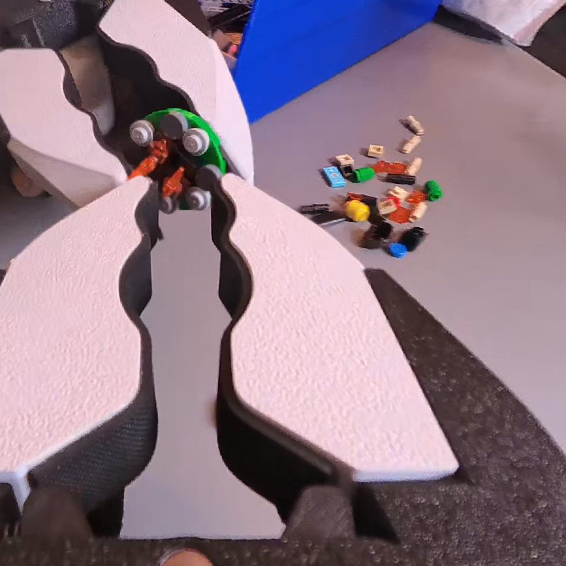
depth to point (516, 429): 78 mm
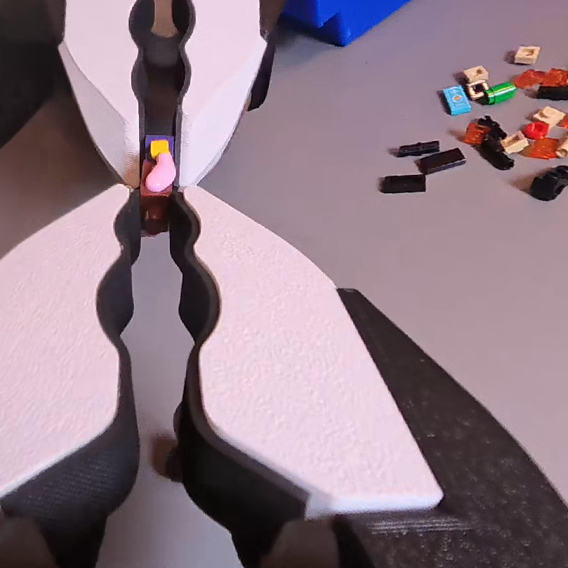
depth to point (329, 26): 305 mm
